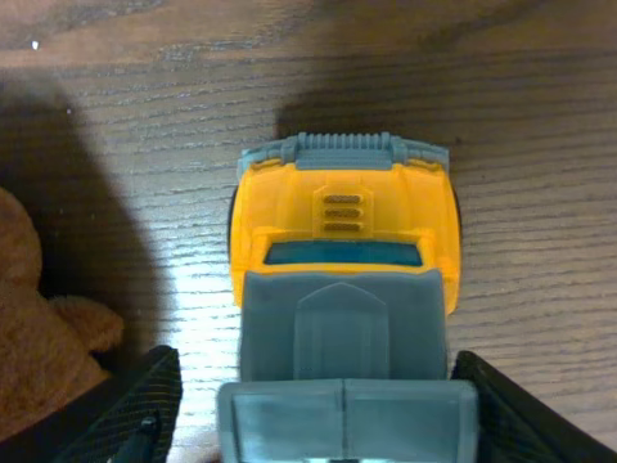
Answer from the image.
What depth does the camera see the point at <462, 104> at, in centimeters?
The depth is 12.7 cm.
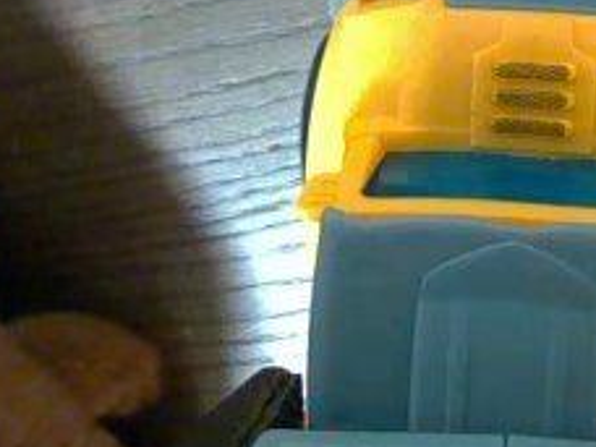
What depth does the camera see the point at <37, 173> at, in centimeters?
The depth is 16.8 cm.
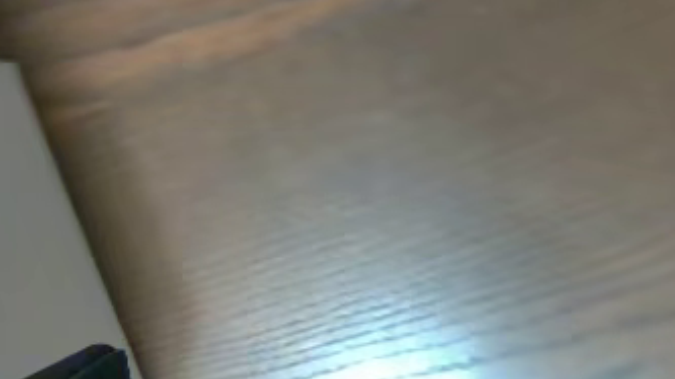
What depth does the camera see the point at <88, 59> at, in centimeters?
The depth is 31.4 cm.
